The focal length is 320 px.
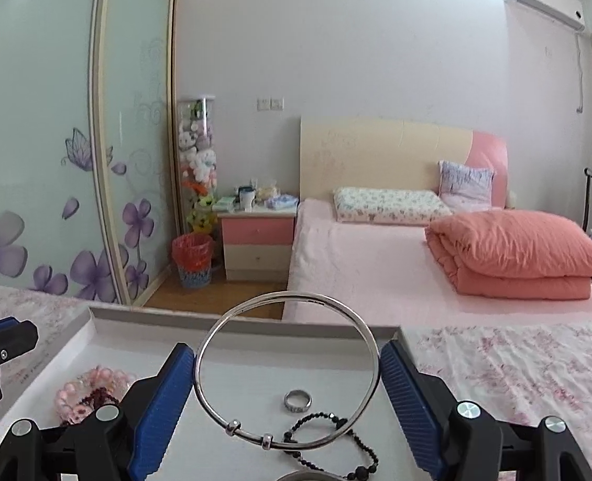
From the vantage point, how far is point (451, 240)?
4.036ft

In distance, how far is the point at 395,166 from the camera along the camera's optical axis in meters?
2.04

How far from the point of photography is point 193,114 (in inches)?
75.42

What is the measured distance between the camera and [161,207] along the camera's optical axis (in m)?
2.01

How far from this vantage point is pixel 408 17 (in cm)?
176.7

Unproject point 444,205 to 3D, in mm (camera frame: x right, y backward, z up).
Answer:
(877, -1768, 219)

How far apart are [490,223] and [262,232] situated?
1.28 meters

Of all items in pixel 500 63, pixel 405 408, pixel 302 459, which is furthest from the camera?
pixel 500 63

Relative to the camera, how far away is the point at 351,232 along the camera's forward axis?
1.58m

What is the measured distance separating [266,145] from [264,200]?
399mm

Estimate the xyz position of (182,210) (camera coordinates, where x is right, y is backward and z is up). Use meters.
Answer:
(-0.817, -2.237, 0.222)

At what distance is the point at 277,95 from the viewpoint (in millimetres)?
2011

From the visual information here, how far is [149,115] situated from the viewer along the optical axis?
5.757 feet

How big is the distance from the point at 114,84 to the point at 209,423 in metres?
1.72

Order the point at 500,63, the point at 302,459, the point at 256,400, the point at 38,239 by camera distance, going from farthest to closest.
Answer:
1. the point at 500,63
2. the point at 38,239
3. the point at 256,400
4. the point at 302,459

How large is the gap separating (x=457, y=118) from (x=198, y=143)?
5.791 feet

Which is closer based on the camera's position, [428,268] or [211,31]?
[428,268]

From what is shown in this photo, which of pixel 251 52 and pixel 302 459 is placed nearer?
pixel 302 459

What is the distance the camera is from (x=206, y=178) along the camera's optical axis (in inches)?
80.00

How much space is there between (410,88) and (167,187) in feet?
5.89

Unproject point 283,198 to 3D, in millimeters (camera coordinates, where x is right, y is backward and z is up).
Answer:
(-82, -2071, 268)

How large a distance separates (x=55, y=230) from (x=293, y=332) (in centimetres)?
125.0
